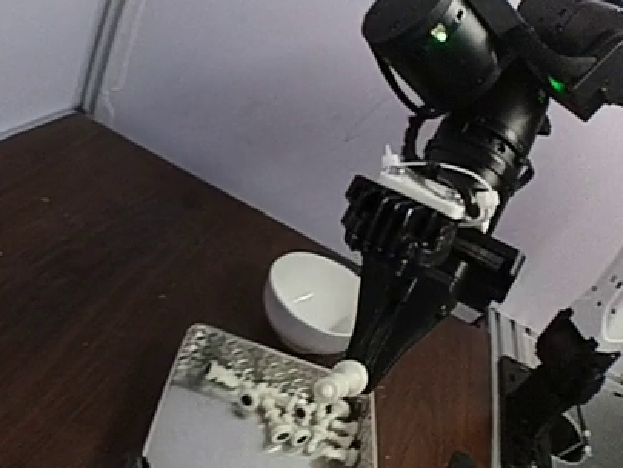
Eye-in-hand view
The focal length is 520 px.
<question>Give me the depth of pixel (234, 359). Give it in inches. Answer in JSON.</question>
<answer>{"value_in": 17.5}</answer>
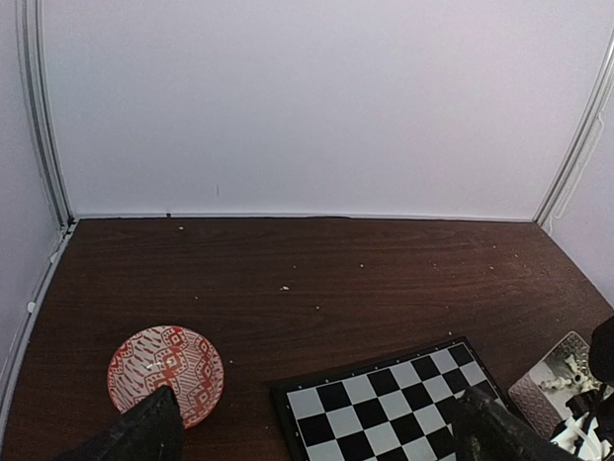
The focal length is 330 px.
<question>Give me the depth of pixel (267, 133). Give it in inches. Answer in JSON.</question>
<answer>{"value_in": 21.4}</answer>
